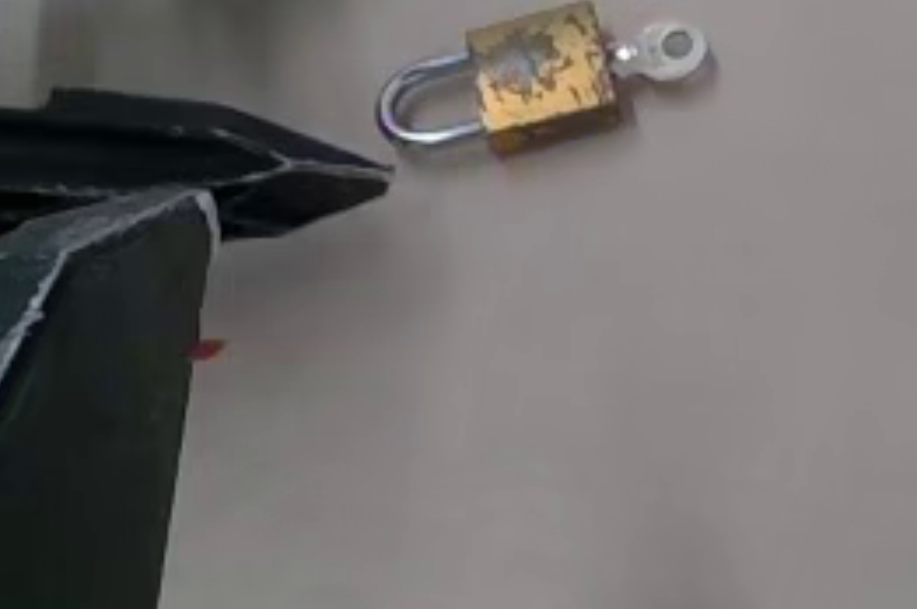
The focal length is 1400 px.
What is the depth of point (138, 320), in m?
0.09
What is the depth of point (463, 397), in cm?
20.7
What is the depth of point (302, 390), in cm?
21.3
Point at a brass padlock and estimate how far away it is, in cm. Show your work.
Location: (547, 71)
Opposite edges: (378, 120), (700, 36)
Size in pixels = √((700 − 378)² + (120 − 36)²) = 333 px
Physical size ≈ 5.7 cm
Distance from the camera = focal length × physical size / size in pixels = 1400 × 5.7 / 333 = 24.0 cm
